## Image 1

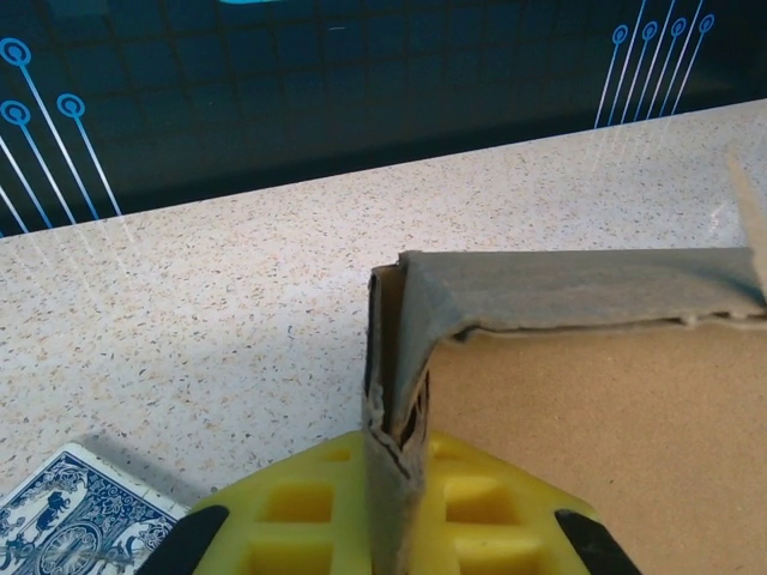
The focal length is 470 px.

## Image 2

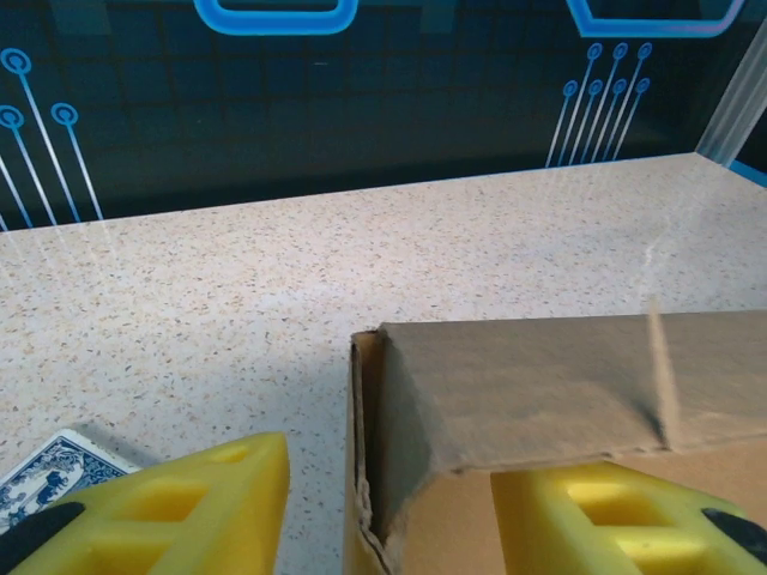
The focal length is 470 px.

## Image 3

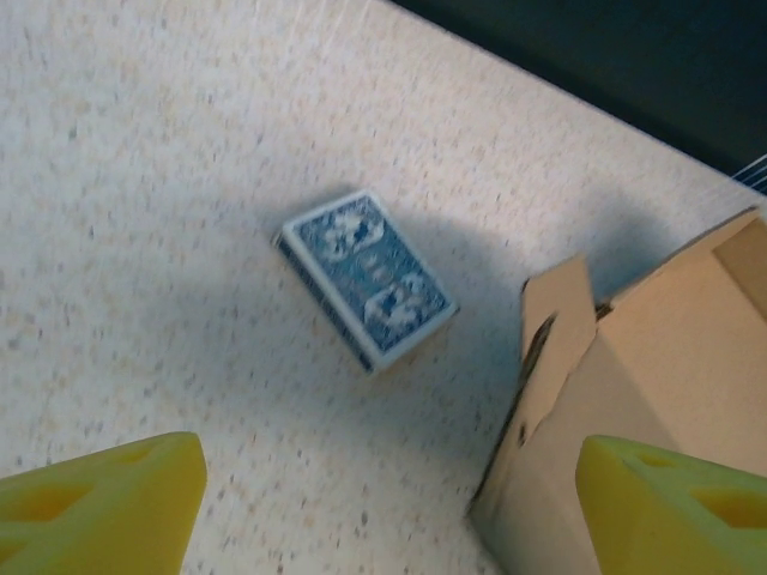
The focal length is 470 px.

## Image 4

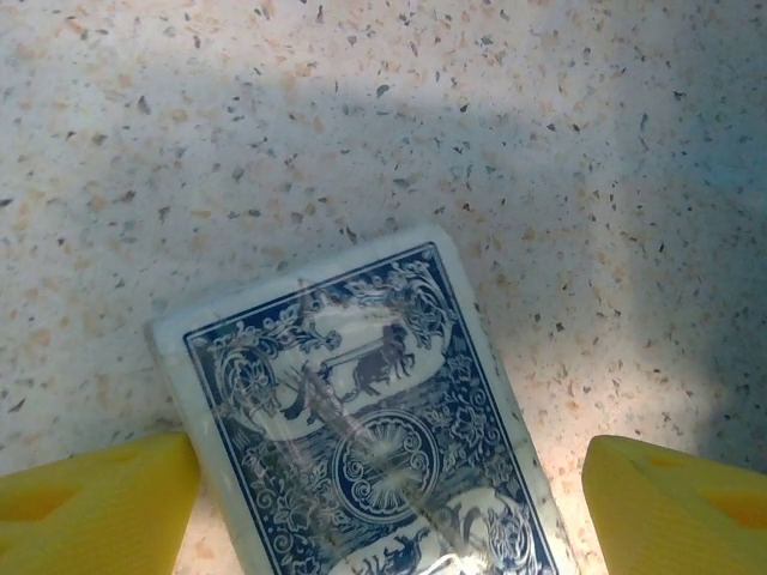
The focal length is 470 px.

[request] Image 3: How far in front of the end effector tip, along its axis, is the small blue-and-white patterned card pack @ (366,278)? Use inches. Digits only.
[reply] 6.0
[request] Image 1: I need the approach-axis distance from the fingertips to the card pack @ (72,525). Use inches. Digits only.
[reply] 2.0
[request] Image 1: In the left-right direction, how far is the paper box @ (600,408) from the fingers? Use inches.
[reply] 2.3 to the right
